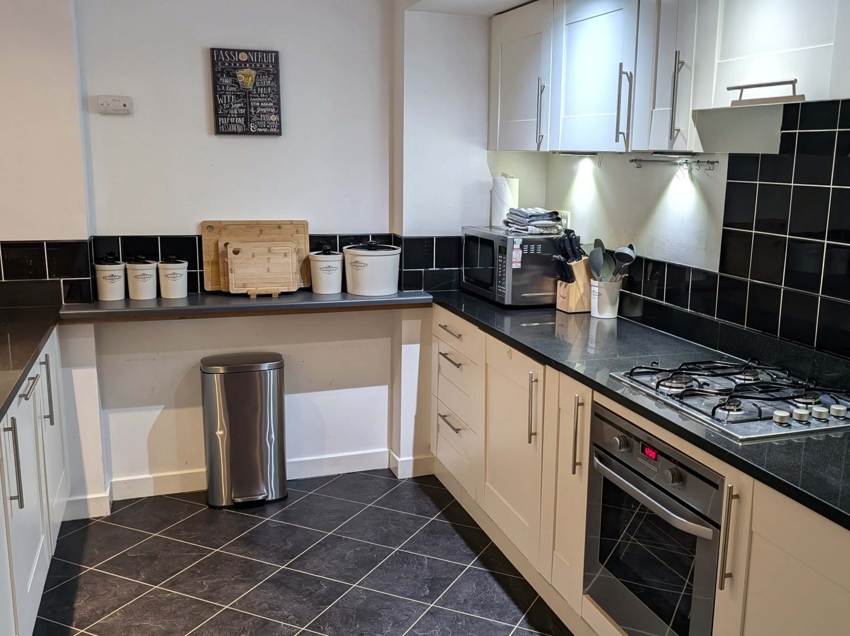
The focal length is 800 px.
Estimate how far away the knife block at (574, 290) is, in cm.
321.7
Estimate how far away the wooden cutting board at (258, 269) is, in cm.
350.8
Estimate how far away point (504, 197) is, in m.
3.703
